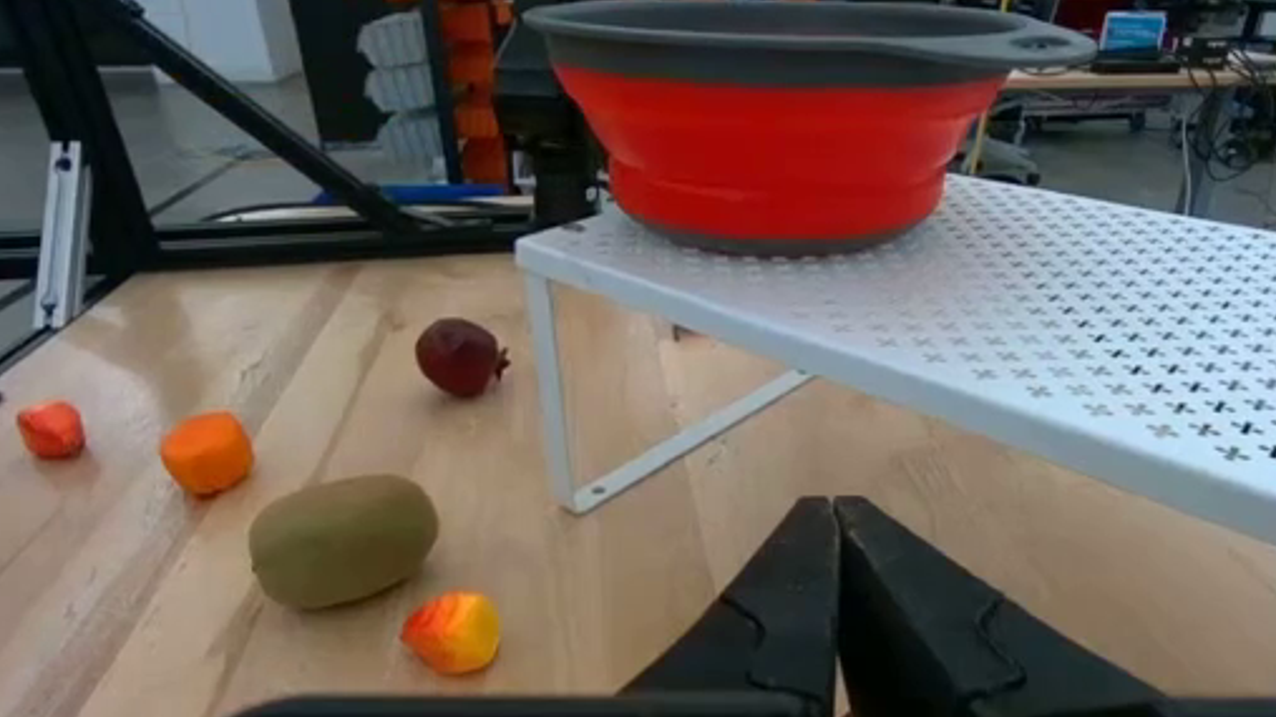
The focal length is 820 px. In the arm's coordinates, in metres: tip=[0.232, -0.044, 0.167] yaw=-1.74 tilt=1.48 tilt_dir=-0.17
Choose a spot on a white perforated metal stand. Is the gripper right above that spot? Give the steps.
White perforated metal stand: at (1262, 373)
Spot straight below the gripper: below the picture
Gap right in the picture ≈ 0.131 m
Gap up in the picture ≈ 0.115 m
Picture right, in the arm's axes = (cos(yaw), sin(yaw)) = (cos(-1.74), sin(-1.74)) = (-0.168, -0.986)
Picture up, in the arm's axes = (-sin(yaw), cos(yaw)) = (0.986, -0.168)
Move = gap right × picture right + gap up × picture up = 0.131 × (-0.168, -0.986) + 0.115 × (0.986, -0.168) = (0.091, -0.148) m
Target = tip + move = (0.232, -0.044) + (0.091, -0.148) = (0.323, -0.192) m
Distance to move = √(0.091² + (-0.148)²) = 0.174 m
Lined up (within 0.02 m)? 0.174 ≥ 0.02, so no
